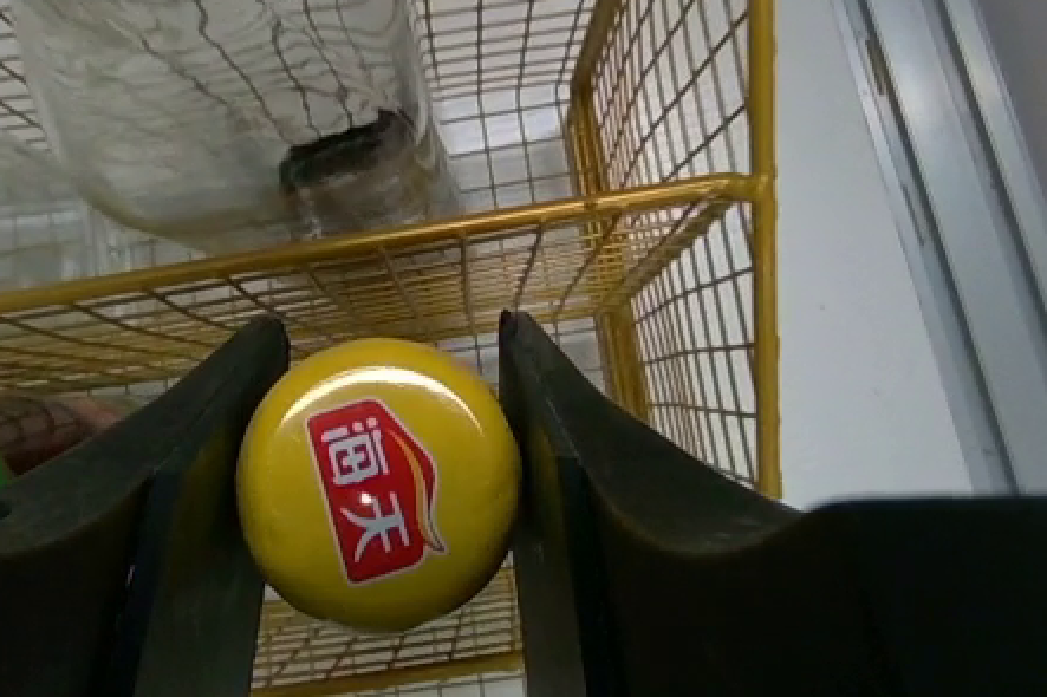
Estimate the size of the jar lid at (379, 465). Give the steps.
True size ≈ 3.3 cm
Edges: (379, 339), (379, 629)
Size in the image = 629 − 339 = 290 px
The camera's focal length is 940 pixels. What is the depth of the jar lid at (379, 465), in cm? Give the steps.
Depth = focal length × true size ÷ size in the image = 940 × 3.3 ÷ 290 = 10.7 cm
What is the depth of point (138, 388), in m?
0.298
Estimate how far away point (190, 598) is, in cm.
8.8
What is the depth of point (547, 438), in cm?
9.5
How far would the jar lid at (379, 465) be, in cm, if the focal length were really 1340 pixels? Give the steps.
Depth = focal length × true size ÷ size in the image = 1340 × 3.3 ÷ 290 = 15.2 cm
